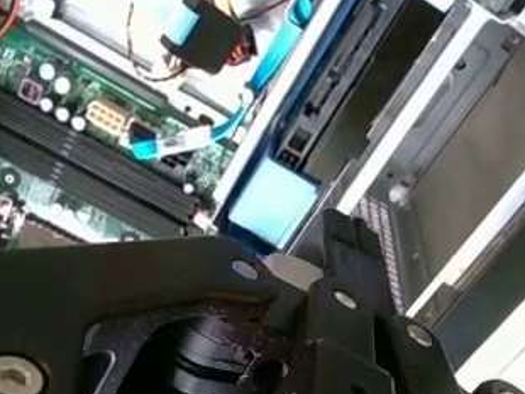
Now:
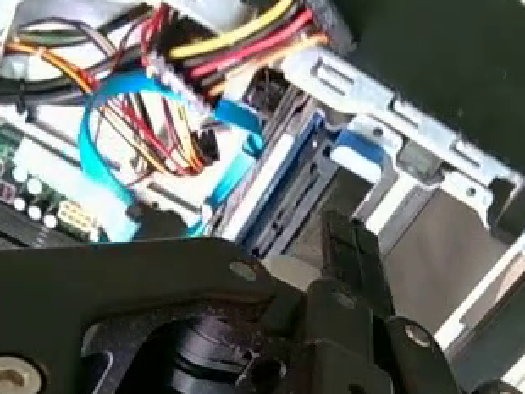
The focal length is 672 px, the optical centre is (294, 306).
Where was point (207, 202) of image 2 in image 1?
[247, 86]
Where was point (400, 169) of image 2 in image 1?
[472, 2]
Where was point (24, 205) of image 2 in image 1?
[51, 106]
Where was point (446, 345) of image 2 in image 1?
[517, 207]
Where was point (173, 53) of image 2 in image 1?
out of view
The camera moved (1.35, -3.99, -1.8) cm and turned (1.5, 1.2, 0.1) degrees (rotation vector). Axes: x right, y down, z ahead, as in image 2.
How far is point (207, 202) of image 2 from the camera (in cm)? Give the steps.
Match in image 1: (247, 86)
Lens distortion: small
With the camera's turn undone = (247, 86) rotated by (-1.5, -1.2, -0.1) degrees = (233, 105)
Parallax in y = 105 − 202 = -97 px
Pixels from centre = 105 − 306 = -201 px
Depth = (focal length × move down − pixels from centre × move ahead) ÷ parallax = (672 × (-3.99) − (-201) × (-1.8)) ÷ (-97) = (-2681.28 − 361.8) ÷ (-97) = -3043.08 ÷ (-97) = 31.4 cm
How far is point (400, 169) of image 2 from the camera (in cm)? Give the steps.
Match in image 1: (472, 2)
Lens distortion: small
With the camera's turn undone = (472, 2) rotated by (-1.5, -1.2, -0.1) degrees = (455, 24)
Parallax in y = 24 − 169 = -145 px
Pixels from centre = 24 − 306 = -282 px
Depth = (focal length × move down − pixels from centre × move ahead) ÷ parallax = (672 × (-3.99) − (-282) × (-1.8)) ÷ (-145) = (-2681.28 − 507.6) ÷ (-145) = -3188.88 ÷ (-145) = 22.0 cm
